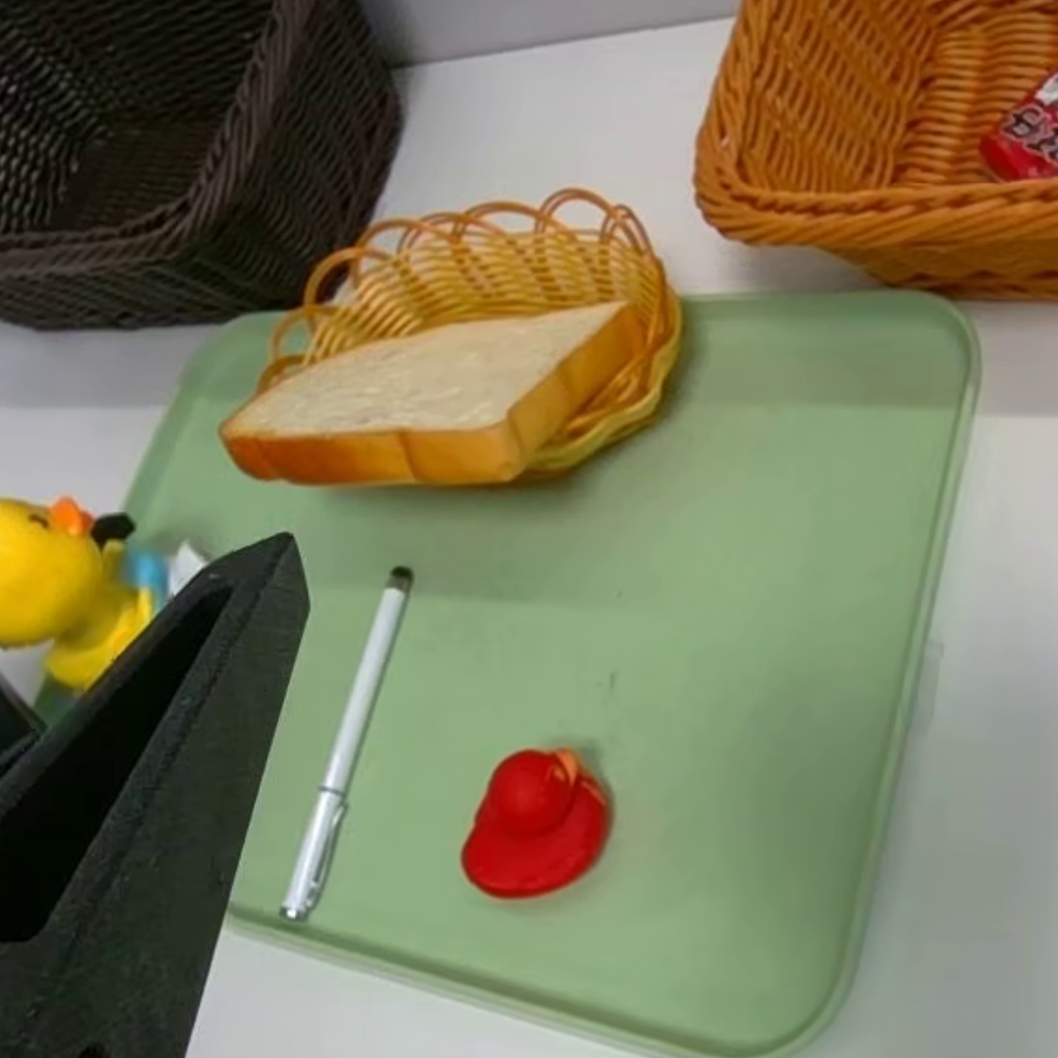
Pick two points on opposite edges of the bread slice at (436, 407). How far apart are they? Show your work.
Actual size ≈ 13.4 cm
Edges: (223, 436), (604, 385)
Apparent size = sqrt((604 - 223)^2 + (436 - 385)^2) = 384 px
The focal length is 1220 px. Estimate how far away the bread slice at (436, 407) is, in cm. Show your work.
Distance from the camera = focal length * actual size / apparent size = 1220 * 13.4 / 384 = 42.6 cm
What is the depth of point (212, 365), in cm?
58.0
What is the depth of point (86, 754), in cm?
8.9
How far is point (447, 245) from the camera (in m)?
0.479
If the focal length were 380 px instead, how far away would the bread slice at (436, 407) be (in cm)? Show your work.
Distance from the camera = focal length * actual size / apparent size = 380 * 13.4 / 384 = 13.3 cm
